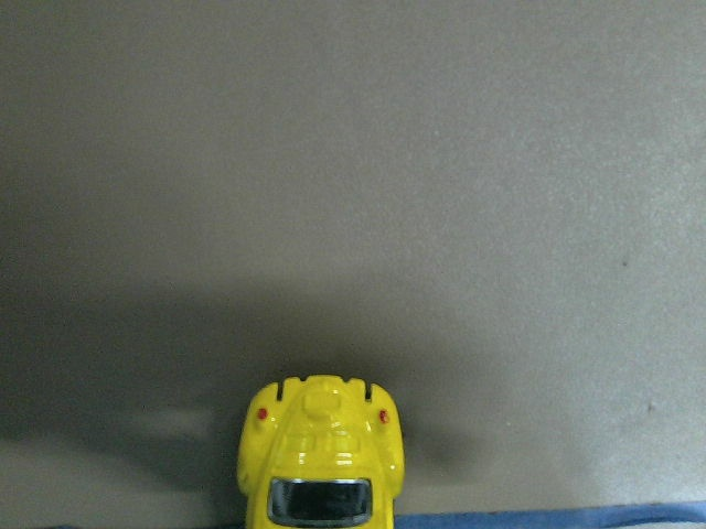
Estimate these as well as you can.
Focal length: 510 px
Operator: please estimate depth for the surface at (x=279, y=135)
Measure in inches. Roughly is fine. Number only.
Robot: 5
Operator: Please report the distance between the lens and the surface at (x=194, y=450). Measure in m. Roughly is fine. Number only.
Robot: 0.16
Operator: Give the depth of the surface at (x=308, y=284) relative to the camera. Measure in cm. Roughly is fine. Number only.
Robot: 14
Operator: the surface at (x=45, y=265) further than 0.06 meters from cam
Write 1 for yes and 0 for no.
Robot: 1
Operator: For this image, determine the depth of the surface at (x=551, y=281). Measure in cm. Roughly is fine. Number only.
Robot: 14
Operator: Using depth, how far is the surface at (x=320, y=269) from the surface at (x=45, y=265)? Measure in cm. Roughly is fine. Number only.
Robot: 7
